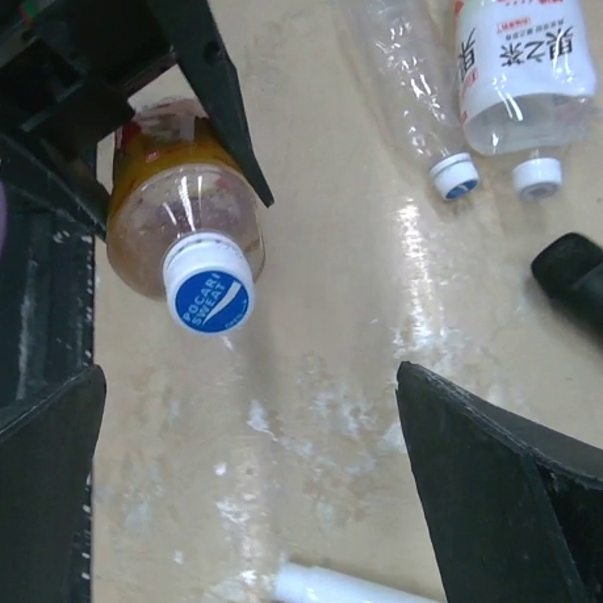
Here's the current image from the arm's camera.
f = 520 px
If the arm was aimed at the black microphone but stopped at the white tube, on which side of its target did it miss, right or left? left
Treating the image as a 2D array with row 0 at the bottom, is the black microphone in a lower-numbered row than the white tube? no
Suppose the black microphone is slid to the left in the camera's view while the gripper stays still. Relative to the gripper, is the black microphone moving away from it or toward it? toward it
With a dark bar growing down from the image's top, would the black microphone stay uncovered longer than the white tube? no
